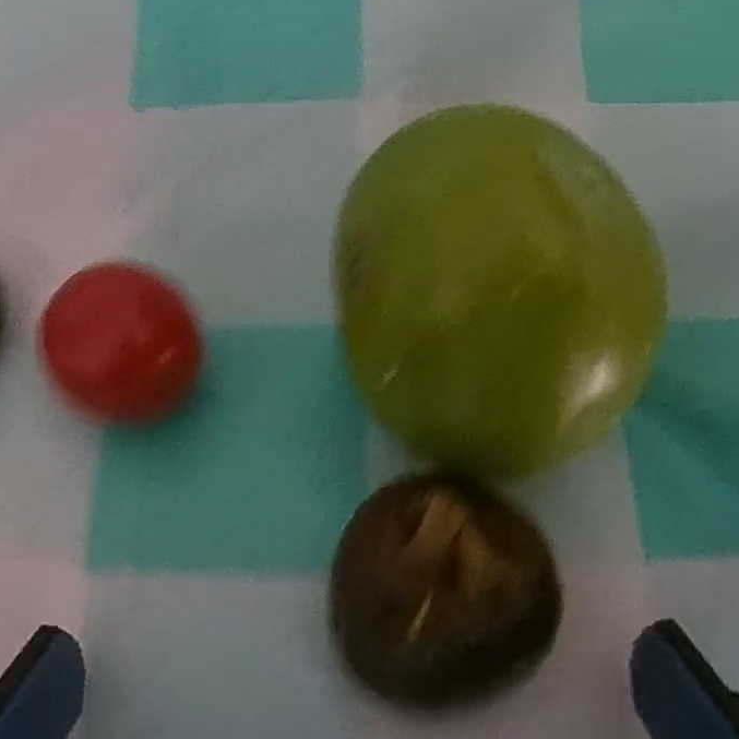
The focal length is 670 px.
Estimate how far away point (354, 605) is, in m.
0.103
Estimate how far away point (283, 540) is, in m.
0.117
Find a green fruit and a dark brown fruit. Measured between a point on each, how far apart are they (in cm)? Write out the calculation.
Green fruit: pixel (500, 279), depth ≈ 8.9 cm
Dark brown fruit: pixel (445, 600), depth ≈ 9.9 cm
Offset in the image plane ≈ 4.6 cm
Depth offset = 9.9 - 8.9 = 1.0 cm
Straight-line distance = sqrt(offset in the image plane^2 + depth offset^2) = sqrt(4.6^2 + 1.0^2) = 4.7 cm
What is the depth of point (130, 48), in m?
0.127
